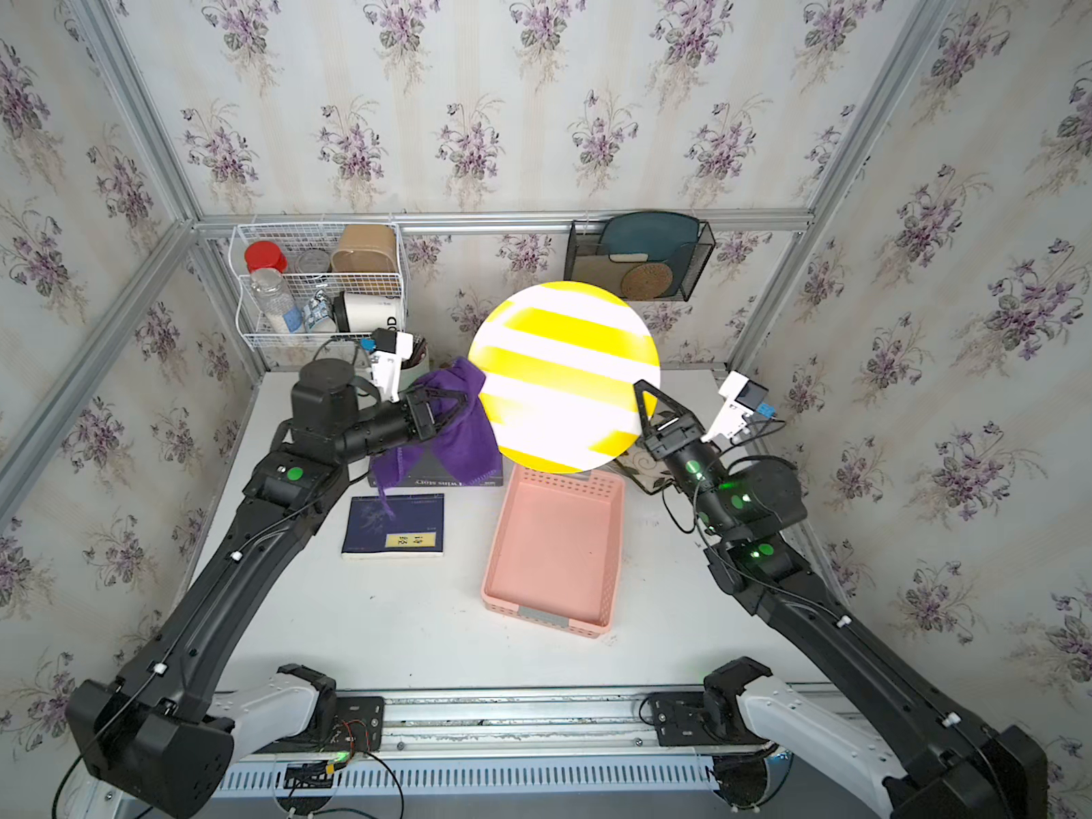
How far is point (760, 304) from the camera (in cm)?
112.8
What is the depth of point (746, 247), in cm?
103.8
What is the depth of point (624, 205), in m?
0.979
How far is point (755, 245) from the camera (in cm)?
103.7
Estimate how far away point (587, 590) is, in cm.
87.0
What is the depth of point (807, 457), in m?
1.034
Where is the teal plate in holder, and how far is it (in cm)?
(663, 237), 96.6 cm
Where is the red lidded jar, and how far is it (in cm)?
(259, 255), 93.7 cm
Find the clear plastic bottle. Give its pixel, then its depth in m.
(271, 303), 0.933 m
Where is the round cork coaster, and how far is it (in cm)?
(643, 280), 98.8 cm
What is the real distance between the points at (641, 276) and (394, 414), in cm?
62.8
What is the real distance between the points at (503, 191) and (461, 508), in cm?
62.0
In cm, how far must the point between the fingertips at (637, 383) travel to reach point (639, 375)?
1.2
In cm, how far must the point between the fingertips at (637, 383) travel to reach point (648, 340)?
5.6
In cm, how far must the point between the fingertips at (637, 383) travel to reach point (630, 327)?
7.3
